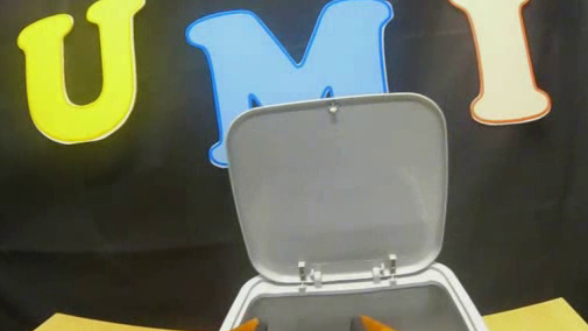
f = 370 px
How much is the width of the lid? 19.0 centimeters
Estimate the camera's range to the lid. 31.4 centimeters
